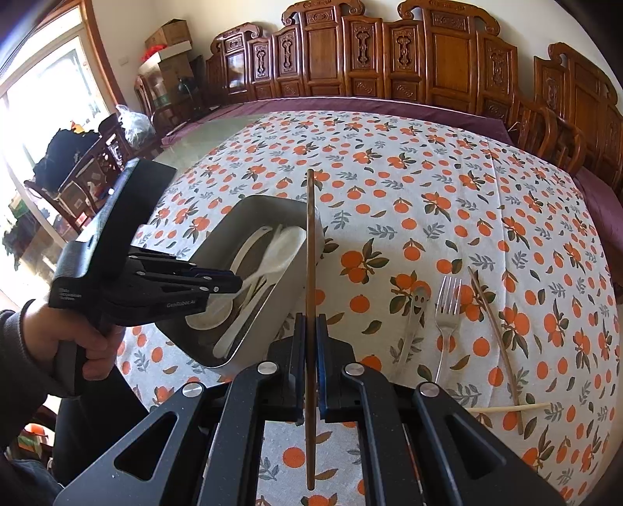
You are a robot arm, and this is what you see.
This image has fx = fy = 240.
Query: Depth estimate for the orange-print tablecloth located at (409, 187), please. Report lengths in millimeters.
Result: 347 millimeters.
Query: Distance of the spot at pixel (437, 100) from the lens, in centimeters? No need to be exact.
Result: 86 centimeters.
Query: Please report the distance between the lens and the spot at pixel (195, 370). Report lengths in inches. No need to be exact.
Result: 9 inches.
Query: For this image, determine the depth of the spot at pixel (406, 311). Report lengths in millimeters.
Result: 231 millimeters.
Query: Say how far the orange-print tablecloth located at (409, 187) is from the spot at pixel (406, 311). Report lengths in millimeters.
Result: 214 millimeters.
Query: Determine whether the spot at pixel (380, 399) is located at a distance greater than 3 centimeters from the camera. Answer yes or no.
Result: Yes.
